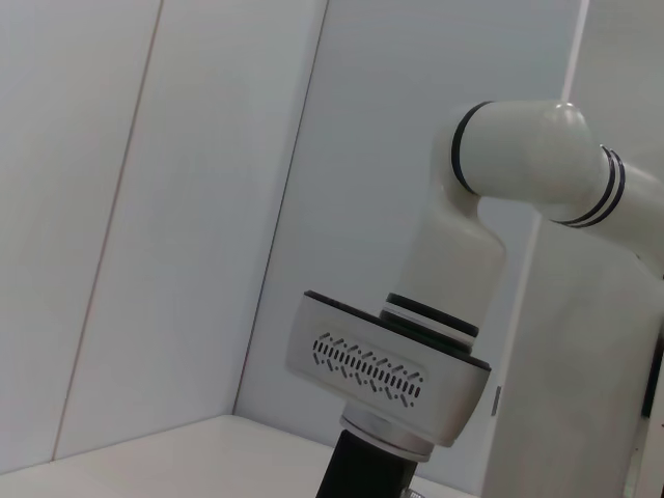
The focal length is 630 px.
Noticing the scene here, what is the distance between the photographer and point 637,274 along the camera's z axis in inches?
67.37

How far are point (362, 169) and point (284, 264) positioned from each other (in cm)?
19.6

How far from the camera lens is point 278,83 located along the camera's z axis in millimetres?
941

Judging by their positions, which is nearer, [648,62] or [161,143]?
[161,143]

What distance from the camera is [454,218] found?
41.8 cm

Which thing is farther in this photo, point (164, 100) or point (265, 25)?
point (265, 25)

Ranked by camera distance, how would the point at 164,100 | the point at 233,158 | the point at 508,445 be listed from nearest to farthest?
the point at 164,100
the point at 233,158
the point at 508,445

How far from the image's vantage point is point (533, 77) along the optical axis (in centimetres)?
91.5

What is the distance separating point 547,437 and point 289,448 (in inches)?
41.65

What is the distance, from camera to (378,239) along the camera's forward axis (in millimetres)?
970

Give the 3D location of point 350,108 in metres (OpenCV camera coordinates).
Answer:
(0.039, -0.227, 1.002)

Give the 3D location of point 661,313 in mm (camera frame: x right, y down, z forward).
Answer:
(889, 165, 1690)

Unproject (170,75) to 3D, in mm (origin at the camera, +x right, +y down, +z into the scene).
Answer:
(-171, -196, 704)

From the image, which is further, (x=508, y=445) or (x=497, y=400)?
(x=508, y=445)

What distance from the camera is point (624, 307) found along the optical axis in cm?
171.1

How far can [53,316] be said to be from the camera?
2.003 ft

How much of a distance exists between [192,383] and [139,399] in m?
0.12

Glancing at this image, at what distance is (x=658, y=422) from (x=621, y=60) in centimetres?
100.6

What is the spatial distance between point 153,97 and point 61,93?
0.13 m

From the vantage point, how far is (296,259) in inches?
39.84

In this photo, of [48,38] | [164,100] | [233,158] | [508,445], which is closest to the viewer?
[48,38]

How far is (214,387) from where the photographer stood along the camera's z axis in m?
0.95

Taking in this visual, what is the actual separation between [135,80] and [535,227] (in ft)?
1.89
